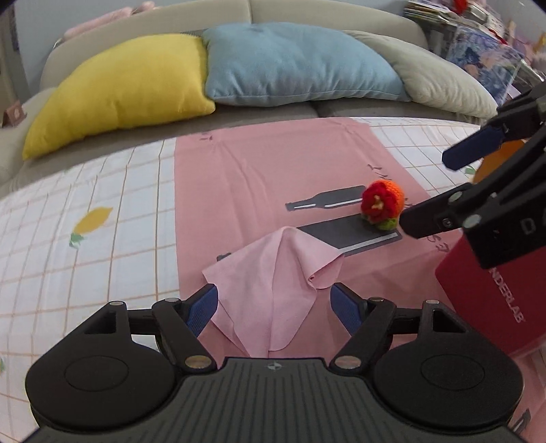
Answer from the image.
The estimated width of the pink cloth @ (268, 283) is 7.8 centimetres.
